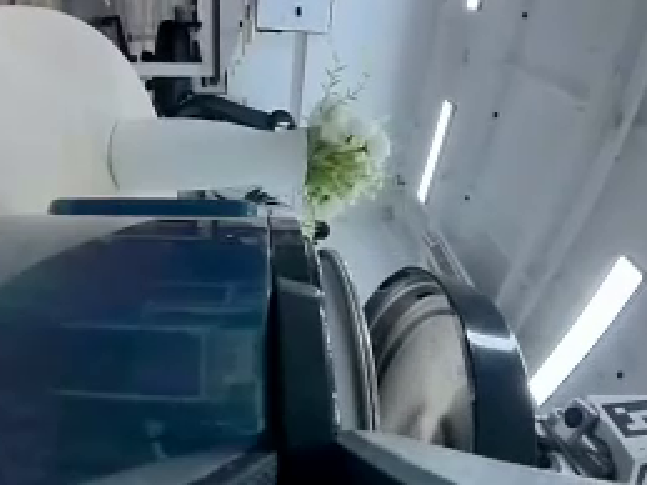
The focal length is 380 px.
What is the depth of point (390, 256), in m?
5.555
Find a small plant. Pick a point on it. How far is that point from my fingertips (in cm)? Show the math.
Where the fingertips would meet: pixel (324, 423), depth ≈ 11.0 cm
Small plant: pixel (350, 151), depth ≈ 43.8 cm
Ahead = object depth - fingertip depth = 43.8 - 11.0 = 32.8 cm
Right of the fingertips ≈ 5.4 cm
Down from the fingertips ≈ -17.1 cm
Total distance = √(ahead² + right² + down²) = √(32.8² + 5.4² + (-17.1)²) = 37.4 cm
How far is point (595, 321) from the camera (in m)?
1.884
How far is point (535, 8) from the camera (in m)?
3.017
